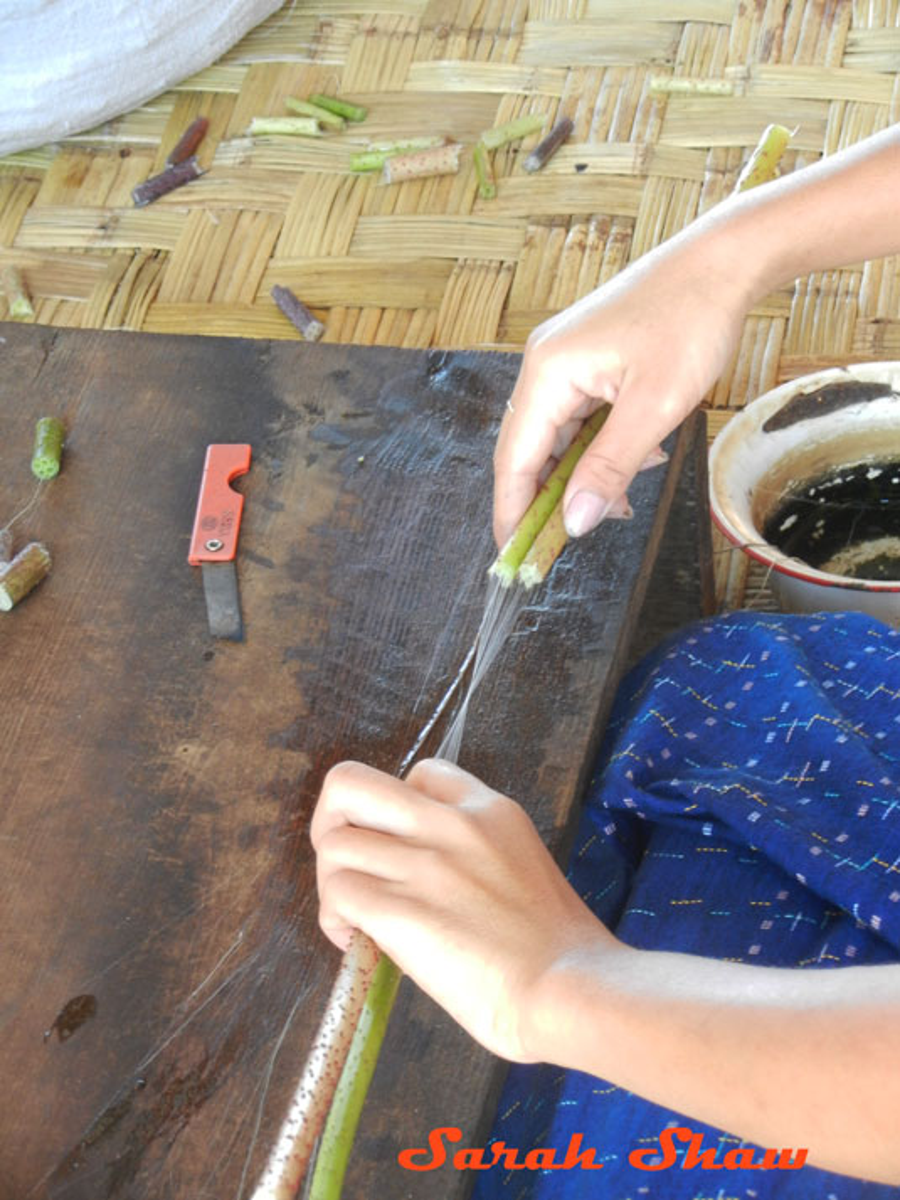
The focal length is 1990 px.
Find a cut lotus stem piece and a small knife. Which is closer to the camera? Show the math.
Cut lotus stem piece: pixel (354, 1083), depth ≈ 85.5 cm
Small knife: pixel (221, 537), depth ≈ 114.8 cm
Comparison: 85.5 < 114.8
Closer: cut lotus stem piece
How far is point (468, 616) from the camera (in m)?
1.095
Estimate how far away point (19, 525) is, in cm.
118.1
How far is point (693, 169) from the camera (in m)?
1.667
